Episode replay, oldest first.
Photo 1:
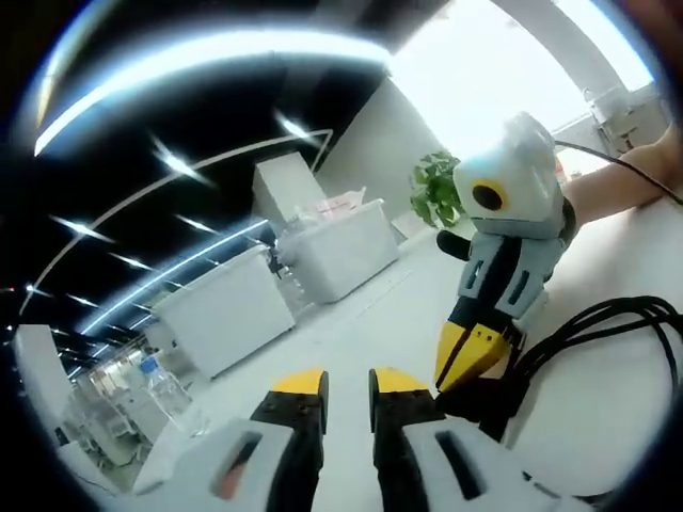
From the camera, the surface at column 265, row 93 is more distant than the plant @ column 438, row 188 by 3.4 ft.
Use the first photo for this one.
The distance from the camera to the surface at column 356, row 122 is 9.7 ft.
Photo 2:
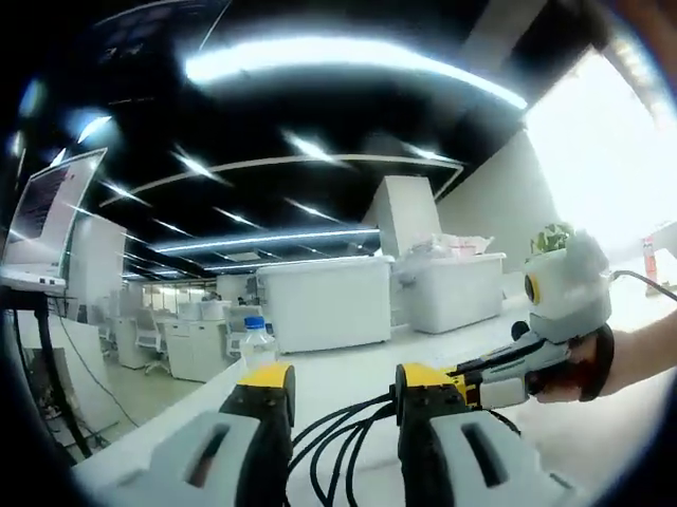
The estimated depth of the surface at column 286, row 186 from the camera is 11.4 ft.
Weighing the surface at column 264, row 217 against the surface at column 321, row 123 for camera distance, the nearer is the surface at column 321, row 123.
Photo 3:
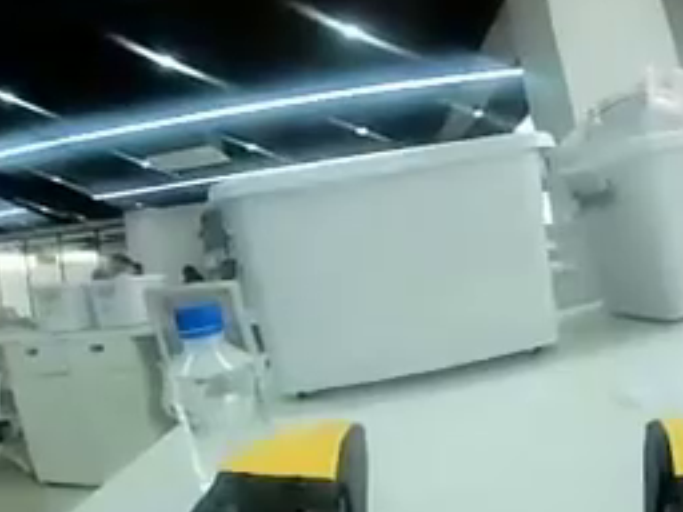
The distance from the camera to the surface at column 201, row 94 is 15.5 ft.
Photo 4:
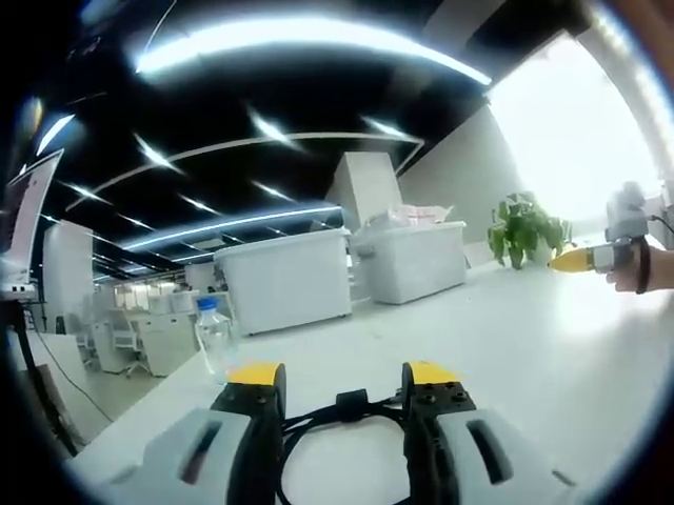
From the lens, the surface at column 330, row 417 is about 0.6 ft away.
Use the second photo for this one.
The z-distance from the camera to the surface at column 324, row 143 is 8.6 ft.
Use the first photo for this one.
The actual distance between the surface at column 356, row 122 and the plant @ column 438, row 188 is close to 9.1 ft.
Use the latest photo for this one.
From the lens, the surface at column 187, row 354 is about 6.1 ft away.
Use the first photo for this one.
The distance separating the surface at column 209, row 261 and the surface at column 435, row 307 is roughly 16.3 ft.
